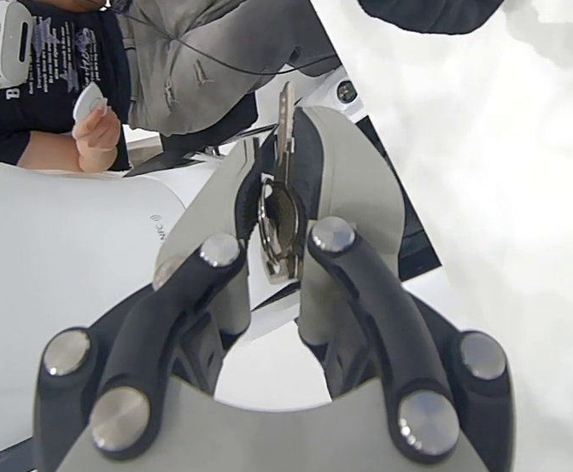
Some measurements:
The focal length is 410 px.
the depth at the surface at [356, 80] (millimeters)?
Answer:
443
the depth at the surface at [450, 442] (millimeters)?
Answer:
65
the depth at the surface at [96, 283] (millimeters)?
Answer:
355
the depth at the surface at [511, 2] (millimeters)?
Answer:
303
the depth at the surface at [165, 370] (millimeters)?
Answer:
72
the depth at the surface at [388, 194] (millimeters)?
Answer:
96
